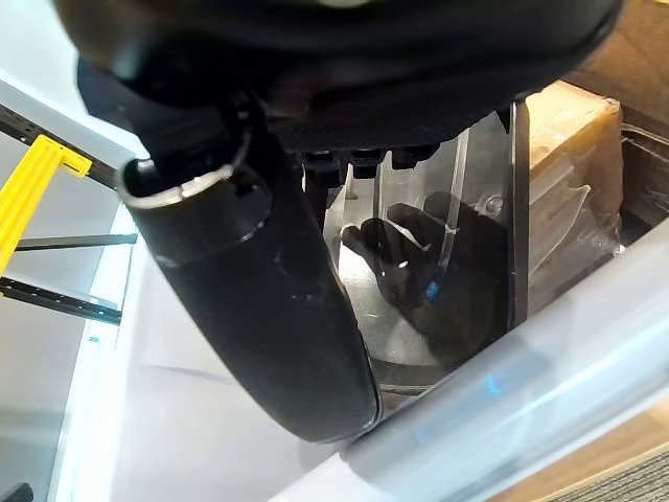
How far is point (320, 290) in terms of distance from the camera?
0.068 meters

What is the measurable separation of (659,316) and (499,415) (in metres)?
0.042

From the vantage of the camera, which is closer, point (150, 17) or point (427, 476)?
point (150, 17)

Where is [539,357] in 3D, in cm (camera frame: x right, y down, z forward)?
(5.2, 2.4, 7.9)

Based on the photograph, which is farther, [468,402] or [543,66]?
[468,402]

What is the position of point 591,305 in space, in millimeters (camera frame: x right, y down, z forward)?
(61, 11, 75)

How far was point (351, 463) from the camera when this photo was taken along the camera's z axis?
0.096m

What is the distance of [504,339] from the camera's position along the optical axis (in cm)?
8.7

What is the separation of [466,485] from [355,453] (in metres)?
0.031

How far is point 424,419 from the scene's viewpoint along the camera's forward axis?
85 mm

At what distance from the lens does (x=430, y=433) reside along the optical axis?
0.084 metres

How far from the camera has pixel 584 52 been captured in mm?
50

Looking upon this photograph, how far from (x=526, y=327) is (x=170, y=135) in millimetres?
93

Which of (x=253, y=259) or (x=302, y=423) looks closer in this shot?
(x=253, y=259)

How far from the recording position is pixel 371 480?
9.3 cm

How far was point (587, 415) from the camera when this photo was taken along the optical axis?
0.079 m

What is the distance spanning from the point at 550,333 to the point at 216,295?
7.9 cm

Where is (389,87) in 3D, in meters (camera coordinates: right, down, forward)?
(0.009, -0.029, 0.053)

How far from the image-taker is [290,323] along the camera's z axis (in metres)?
0.067

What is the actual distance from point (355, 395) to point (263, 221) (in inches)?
2.13
